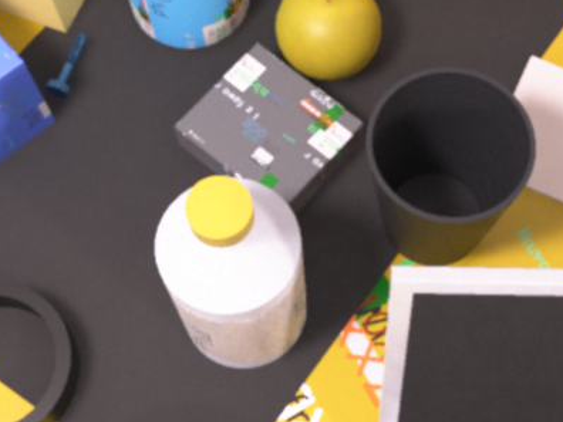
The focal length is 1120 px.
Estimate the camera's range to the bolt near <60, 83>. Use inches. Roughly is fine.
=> About 28 inches
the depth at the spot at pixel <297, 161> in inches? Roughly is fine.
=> About 26 inches
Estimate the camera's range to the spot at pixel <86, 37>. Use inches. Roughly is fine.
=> About 28 inches
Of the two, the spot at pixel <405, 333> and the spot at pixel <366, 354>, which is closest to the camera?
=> The spot at pixel <405, 333>
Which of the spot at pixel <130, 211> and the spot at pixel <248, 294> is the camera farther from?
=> The spot at pixel <130, 211>
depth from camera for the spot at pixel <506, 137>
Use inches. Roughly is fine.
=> About 24 inches
